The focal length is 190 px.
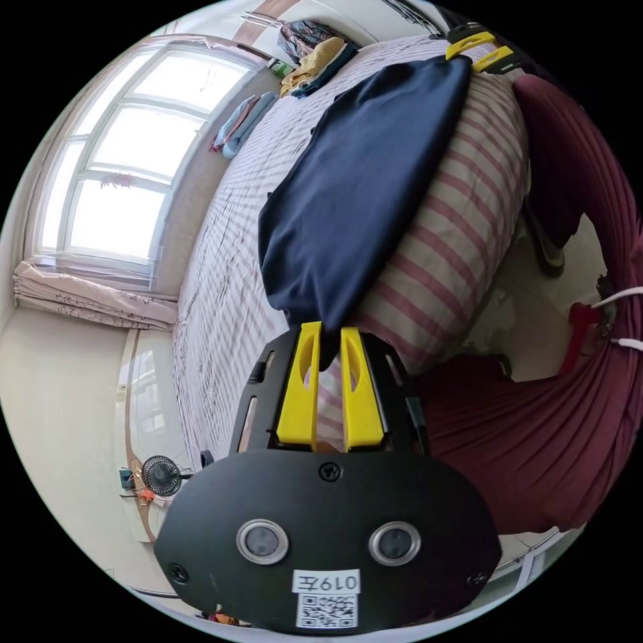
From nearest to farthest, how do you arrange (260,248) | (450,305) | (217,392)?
(450,305)
(260,248)
(217,392)

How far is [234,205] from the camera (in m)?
0.771

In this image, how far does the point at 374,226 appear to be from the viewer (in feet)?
0.662

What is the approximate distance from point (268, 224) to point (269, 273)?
150 millimetres

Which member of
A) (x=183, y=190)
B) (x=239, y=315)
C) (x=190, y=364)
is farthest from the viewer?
(x=183, y=190)

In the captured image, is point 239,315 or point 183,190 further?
point 183,190

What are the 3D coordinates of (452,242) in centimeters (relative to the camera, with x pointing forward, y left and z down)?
(17.8, -14.9, -9.7)

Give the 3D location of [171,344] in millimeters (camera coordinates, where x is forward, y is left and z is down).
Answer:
(1798, 1824, 222)

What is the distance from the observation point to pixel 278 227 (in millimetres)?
356

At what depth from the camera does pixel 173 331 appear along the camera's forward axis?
1.880 meters

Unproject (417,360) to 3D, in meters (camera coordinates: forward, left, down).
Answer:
(0.238, -0.128, 0.047)

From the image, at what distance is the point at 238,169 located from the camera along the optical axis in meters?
0.937

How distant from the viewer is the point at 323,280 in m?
0.252

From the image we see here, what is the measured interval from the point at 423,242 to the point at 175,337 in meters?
2.275

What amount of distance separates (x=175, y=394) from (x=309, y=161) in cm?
202.0

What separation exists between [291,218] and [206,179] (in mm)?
2268

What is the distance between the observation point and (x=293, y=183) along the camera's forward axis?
359 mm

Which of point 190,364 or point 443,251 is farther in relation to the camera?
point 190,364

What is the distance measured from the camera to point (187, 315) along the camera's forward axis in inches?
52.59

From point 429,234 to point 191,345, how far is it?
1356 millimetres

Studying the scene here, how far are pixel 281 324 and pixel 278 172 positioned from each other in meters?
0.492

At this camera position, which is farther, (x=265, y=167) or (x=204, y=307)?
(x=204, y=307)

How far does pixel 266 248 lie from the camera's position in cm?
36.6
